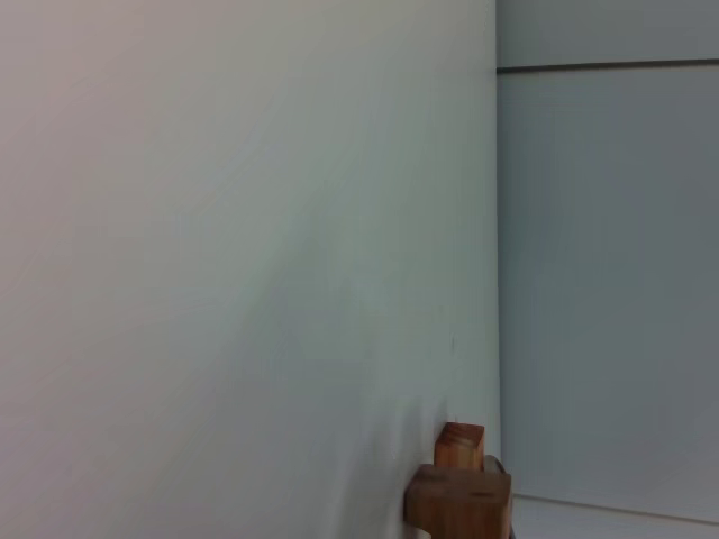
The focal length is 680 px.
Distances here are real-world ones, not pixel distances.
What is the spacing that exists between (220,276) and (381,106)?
3.64 inches

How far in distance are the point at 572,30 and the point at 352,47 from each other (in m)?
0.30

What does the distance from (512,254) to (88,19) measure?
45.2cm

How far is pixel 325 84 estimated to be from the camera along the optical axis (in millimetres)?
133

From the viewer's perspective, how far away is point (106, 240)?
7.1 centimetres

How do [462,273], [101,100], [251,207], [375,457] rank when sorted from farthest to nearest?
[462,273], [375,457], [251,207], [101,100]

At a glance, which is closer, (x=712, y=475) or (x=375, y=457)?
(x=375, y=457)

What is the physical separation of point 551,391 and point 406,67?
41.3 cm

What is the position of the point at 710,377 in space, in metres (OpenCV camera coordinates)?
(0.262, 0.077, 0.505)

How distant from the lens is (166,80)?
81mm

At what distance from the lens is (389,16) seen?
0.18m

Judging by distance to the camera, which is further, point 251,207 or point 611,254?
point 611,254

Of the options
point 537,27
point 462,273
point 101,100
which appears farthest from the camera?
point 537,27

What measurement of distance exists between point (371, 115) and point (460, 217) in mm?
157

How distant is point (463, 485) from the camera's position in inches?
8.01

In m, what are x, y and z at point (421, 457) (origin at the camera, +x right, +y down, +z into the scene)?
(0.024, 0.065, 0.239)

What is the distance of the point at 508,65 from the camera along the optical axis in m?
0.43

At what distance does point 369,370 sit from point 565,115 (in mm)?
318

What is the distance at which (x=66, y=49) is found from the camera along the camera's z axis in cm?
6.5

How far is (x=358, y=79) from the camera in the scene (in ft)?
0.51

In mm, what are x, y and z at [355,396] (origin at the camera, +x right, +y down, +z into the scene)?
(1, 29, 160)

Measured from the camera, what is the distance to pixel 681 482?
0.57 meters

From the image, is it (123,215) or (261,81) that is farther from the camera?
(261,81)
